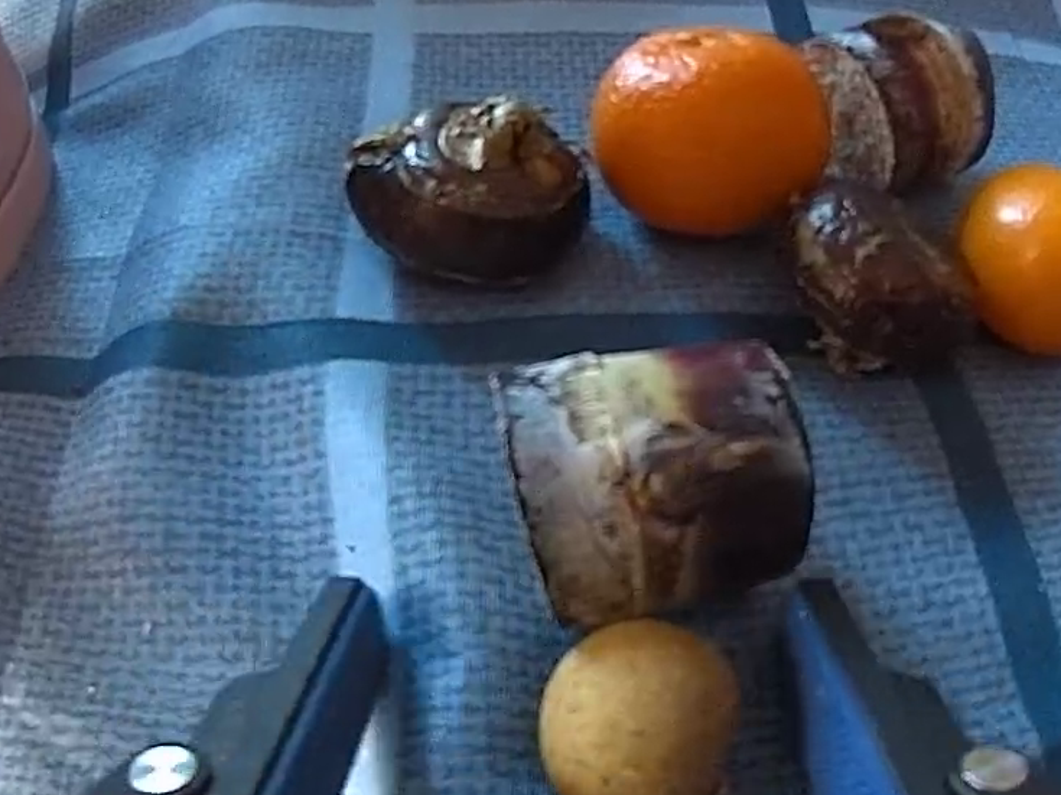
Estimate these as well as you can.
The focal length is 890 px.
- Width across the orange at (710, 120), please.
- I'd say 0.046 metres.
